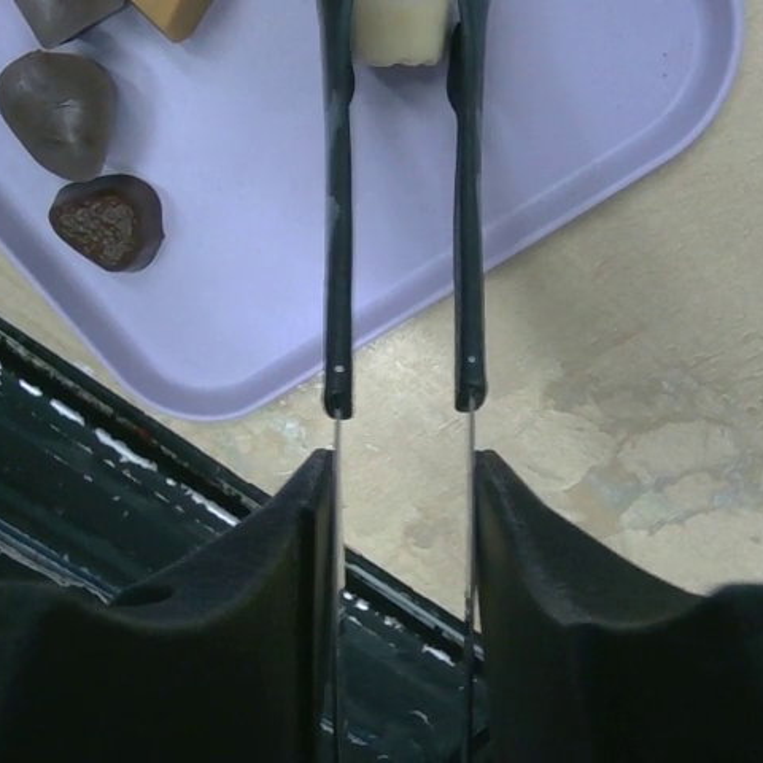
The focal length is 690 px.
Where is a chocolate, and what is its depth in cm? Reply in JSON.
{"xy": [107, 207], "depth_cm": 20.5}
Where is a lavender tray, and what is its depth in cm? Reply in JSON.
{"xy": [609, 72], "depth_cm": 20.2}
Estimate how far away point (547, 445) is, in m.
0.259
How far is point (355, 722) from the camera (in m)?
0.312
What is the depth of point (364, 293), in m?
0.230
